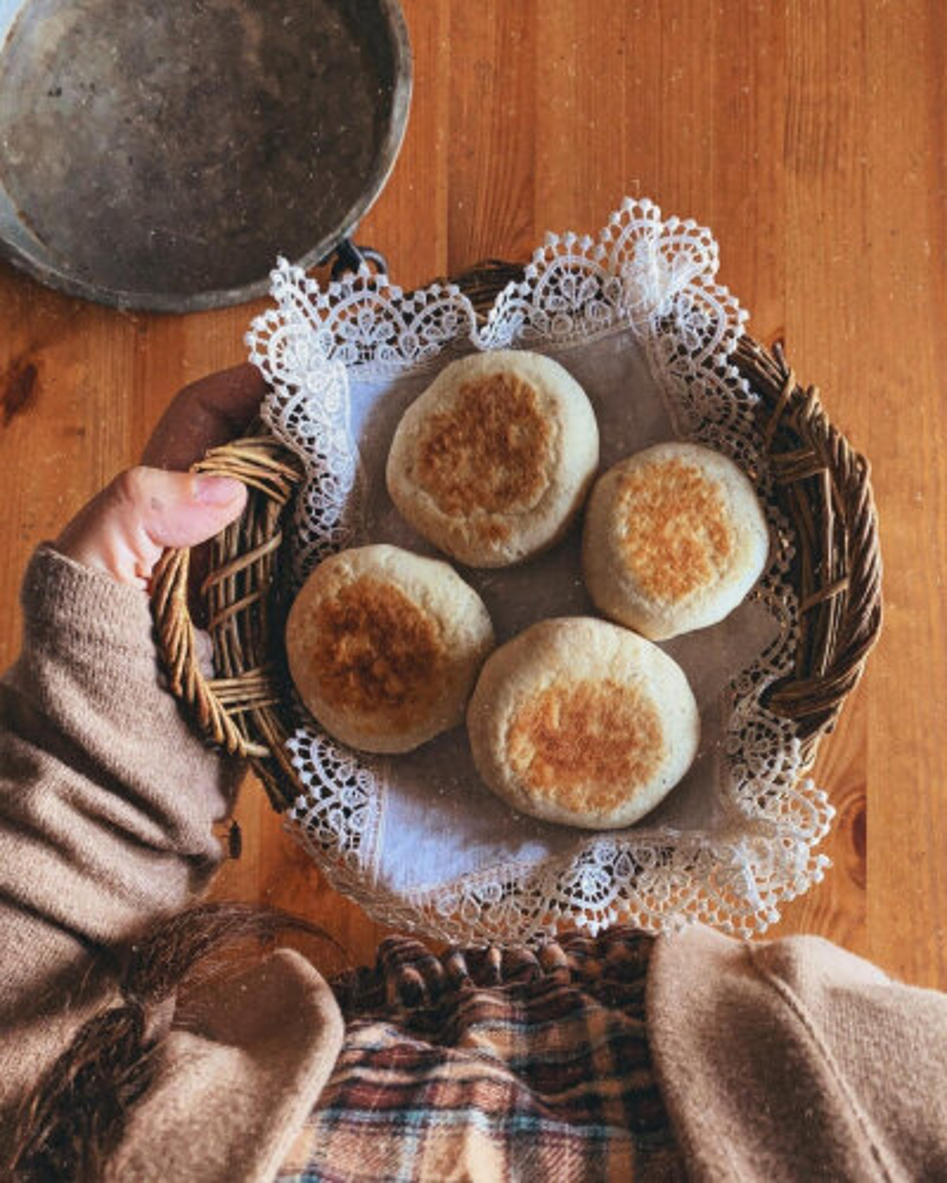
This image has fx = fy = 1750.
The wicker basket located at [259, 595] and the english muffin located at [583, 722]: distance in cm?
14.7 cm

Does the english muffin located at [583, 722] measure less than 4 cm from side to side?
no

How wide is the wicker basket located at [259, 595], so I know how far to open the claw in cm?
29.1 cm

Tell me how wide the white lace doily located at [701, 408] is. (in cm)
27.4 cm

